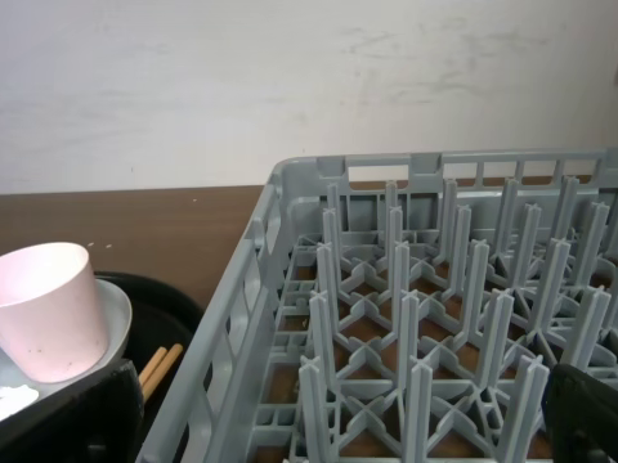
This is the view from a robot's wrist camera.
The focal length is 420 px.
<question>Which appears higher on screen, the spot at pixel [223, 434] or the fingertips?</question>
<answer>The fingertips are higher in the image.</answer>
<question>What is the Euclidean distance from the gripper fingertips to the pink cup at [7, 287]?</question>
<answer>About 31.8 cm from the pink cup at [7, 287].</answer>
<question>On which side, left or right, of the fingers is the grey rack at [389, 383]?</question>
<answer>For the grey rack at [389, 383], it's right.</answer>
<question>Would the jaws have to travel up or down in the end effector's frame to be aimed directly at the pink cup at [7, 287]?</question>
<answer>Move the gripper down.</answer>
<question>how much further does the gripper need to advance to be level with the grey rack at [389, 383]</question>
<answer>About 14.1 cm.</answer>
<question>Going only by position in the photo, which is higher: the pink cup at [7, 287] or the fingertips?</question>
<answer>In the photo, the pink cup at [7, 287] appears higher than the fingertips.</answer>
